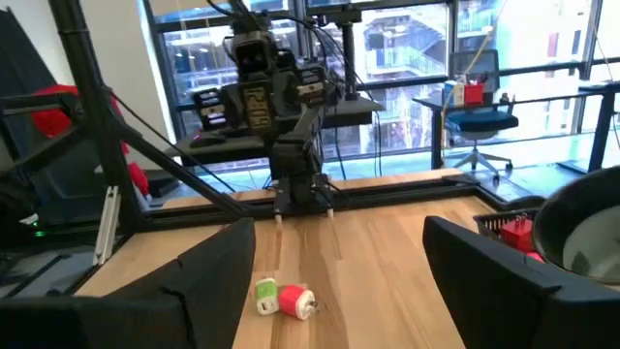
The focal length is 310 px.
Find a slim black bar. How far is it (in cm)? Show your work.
Pixel: (100, 121)
Opposite edges: (85, 118), (111, 110)
Size in pixels = √((111 - 85)² + (118 - 110)²) = 27 px
True size ≈ 4.8 cm
Distance = focal length × true size / size in pixels = 310 × 4.8 / 27 = 55.1 cm
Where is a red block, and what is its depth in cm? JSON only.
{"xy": [517, 228], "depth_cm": 42.0}
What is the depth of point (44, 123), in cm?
151.4
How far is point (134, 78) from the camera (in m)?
2.976
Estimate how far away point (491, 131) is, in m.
2.759
